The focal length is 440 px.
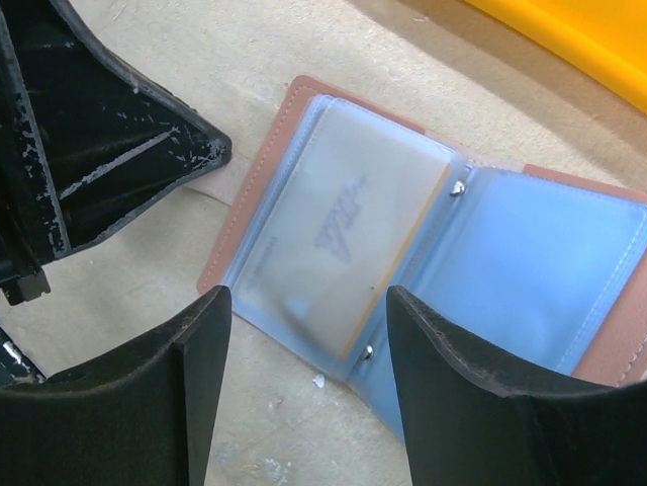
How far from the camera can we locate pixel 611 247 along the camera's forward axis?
0.132m

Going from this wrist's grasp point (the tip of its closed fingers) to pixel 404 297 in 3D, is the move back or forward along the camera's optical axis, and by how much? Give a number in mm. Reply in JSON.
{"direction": "back", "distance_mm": 19}

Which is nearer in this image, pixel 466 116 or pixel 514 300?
pixel 514 300

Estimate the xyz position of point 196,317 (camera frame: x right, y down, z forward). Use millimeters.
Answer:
(-32, 19, 109)

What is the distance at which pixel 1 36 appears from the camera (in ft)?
0.293

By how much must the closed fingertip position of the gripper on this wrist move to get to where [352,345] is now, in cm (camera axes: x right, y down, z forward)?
(1.7, 2.3, 2.4)

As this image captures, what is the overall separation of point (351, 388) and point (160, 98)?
129 mm

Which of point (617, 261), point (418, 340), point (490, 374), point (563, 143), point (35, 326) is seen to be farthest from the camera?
point (35, 326)

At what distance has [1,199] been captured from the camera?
0.110 m

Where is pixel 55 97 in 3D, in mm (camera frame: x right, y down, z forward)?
(-74, -40, 118)

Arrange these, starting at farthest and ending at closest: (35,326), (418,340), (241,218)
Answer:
(35,326) → (241,218) → (418,340)

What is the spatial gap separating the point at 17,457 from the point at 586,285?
14.4 centimetres

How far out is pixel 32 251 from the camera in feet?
0.396

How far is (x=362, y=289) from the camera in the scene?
170mm

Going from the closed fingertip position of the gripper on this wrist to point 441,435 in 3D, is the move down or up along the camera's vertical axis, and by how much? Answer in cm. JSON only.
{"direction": "down", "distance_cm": 2.1}

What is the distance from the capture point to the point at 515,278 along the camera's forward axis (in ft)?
0.476

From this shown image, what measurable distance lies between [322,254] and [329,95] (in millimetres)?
66

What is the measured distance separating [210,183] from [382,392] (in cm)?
11.5

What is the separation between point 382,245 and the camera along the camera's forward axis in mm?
168

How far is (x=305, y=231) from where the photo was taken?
0.595ft

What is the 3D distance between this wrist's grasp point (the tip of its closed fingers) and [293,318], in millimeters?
35

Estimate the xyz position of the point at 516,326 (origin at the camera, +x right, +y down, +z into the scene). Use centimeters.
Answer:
(6.2, 2.7, 14.3)

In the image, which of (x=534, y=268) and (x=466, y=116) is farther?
(x=466, y=116)

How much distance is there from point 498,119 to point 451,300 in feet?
0.236

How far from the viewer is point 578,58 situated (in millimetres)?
135

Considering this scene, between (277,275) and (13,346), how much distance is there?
0.490ft

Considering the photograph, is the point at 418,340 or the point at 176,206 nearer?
the point at 418,340
